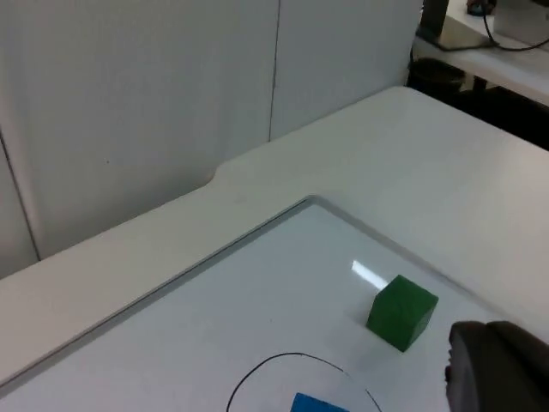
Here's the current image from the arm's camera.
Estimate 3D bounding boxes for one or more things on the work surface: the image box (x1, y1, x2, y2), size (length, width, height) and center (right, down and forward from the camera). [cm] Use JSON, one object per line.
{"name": "green cube", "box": [366, 275, 438, 352], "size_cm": [5.3, 4.8, 5.5], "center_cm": [13.6, 12.0, 56.1]}

